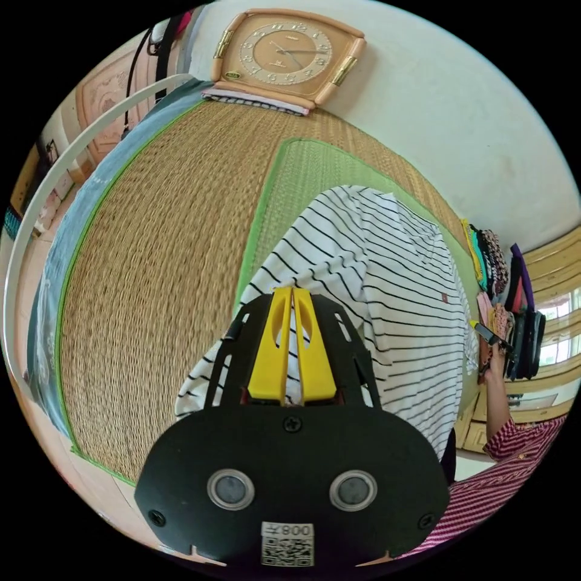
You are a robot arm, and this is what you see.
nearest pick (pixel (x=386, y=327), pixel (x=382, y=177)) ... pixel (x=386, y=327)
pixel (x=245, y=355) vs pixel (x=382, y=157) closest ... pixel (x=245, y=355)
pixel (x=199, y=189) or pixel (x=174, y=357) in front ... pixel (x=174, y=357)
